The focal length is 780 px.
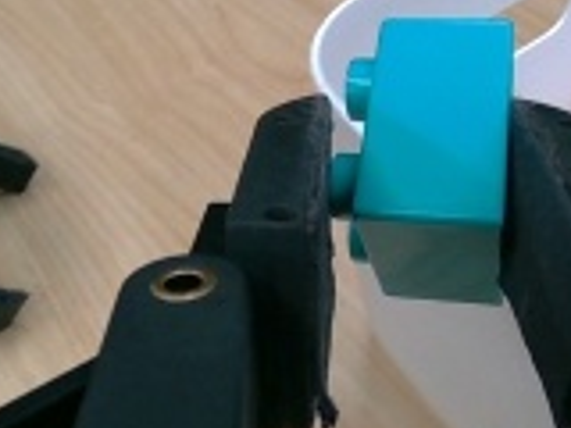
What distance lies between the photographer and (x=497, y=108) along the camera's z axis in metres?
0.106

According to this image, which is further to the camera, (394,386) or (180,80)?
(180,80)

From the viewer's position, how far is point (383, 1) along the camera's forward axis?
0.236 meters

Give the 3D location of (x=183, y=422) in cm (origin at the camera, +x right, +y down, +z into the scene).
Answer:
(-0.7, 1.5, 5.9)

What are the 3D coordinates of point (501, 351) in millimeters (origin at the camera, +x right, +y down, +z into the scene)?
(54, 34, 193)

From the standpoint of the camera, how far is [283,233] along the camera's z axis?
0.256 feet

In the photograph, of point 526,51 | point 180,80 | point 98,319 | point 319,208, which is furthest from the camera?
point 180,80

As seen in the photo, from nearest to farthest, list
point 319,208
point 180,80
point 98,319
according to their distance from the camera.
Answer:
point 319,208 < point 98,319 < point 180,80

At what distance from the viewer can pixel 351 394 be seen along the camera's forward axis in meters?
0.311

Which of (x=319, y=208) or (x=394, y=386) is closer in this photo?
(x=319, y=208)

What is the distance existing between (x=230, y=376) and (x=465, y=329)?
156 mm

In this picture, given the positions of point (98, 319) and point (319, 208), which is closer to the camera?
point (319, 208)

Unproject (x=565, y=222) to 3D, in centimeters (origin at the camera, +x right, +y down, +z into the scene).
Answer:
(2.9, 0.1, 7.9)

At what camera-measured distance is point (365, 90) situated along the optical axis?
116mm

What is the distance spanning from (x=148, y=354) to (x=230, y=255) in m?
0.017

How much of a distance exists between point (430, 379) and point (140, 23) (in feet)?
1.032

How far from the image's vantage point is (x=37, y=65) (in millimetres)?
477

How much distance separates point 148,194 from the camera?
39.6 cm

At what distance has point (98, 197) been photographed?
1.315 feet

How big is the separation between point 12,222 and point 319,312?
34.4 centimetres

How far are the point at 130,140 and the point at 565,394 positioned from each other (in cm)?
36.5

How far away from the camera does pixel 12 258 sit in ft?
1.262

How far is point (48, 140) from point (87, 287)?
107mm
